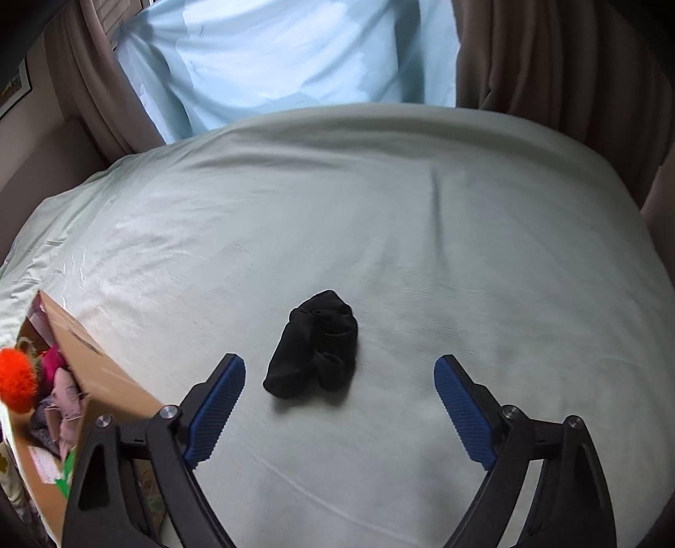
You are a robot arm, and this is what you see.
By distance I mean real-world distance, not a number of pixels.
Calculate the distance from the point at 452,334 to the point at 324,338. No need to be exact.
about 9 cm

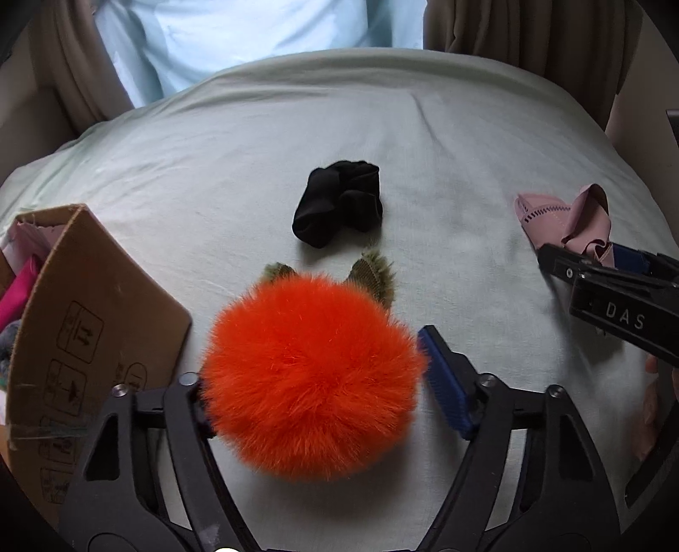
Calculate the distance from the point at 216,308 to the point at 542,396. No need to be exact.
about 17 cm

